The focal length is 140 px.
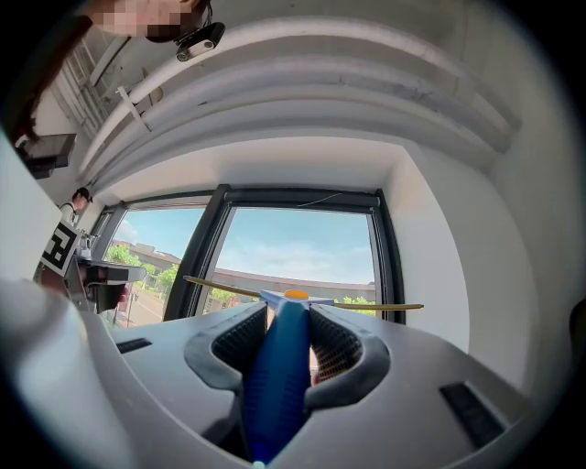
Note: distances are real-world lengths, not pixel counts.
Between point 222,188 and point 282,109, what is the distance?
0.523 metres

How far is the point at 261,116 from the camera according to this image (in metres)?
0.544

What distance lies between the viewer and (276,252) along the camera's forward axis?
604mm

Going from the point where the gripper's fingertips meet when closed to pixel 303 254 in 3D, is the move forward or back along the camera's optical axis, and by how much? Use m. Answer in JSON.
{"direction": "forward", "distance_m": 0.484}

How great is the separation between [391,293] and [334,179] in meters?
0.542

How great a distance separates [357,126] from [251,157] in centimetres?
51.9

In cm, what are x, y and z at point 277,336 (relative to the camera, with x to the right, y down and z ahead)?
(-0.7, 6.8, 8.0)

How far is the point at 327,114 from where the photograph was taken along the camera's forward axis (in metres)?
0.505

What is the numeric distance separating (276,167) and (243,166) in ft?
0.555

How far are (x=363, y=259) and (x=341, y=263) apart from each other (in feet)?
0.327

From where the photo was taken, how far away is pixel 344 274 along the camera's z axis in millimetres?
540

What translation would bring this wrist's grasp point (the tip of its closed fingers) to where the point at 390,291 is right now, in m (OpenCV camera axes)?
(0.368, 0.150, 0.297)

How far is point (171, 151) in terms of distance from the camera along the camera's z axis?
59.2 cm

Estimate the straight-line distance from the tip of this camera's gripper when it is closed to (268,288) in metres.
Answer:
0.468

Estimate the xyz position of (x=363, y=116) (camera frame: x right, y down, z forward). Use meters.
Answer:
(0.349, -0.551, 0.477)

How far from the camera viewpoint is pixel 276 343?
0.076 m

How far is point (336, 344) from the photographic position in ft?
0.209

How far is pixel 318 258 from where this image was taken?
577 millimetres

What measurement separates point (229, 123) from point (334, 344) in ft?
2.918

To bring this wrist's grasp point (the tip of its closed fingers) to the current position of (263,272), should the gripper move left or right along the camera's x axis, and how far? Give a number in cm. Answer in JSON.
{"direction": "left", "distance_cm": 10.3}

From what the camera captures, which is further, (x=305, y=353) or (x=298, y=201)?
(x=298, y=201)

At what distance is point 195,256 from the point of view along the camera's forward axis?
0.550 m

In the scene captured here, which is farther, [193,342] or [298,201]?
[298,201]

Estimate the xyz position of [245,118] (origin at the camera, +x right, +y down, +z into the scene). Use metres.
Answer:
(-0.217, -0.585, 0.554)

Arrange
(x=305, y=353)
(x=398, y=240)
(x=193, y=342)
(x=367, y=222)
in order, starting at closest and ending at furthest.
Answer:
(x=193, y=342) → (x=305, y=353) → (x=398, y=240) → (x=367, y=222)

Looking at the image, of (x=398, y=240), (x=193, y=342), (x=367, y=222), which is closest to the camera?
(x=193, y=342)

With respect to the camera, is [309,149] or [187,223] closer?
[309,149]
